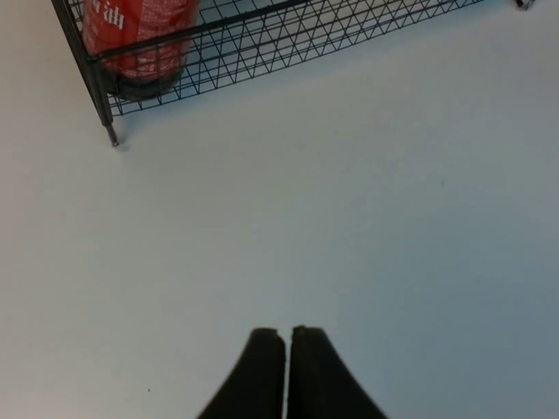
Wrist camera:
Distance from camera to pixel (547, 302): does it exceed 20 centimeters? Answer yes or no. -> yes
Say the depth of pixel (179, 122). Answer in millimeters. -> 439 millimeters or so.
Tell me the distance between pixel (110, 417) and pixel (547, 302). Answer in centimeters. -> ~31.0 centimeters
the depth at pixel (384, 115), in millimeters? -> It's 473 millimeters away.
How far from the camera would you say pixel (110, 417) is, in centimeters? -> 36.7 centimeters.
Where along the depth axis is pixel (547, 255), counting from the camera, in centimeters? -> Maybe 45.9 centimeters.
